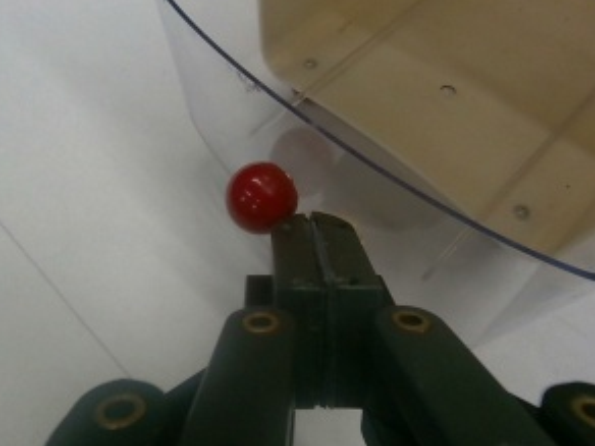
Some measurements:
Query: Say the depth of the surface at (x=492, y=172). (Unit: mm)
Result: Approximately 154 mm.
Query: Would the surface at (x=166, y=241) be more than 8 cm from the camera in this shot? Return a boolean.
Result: True
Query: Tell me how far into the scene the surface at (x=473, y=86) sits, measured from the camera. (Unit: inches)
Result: Approximately 6.7 in.
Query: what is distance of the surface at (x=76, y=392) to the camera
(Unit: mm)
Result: Approximately 136 mm.
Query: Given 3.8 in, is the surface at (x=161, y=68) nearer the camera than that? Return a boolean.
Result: False
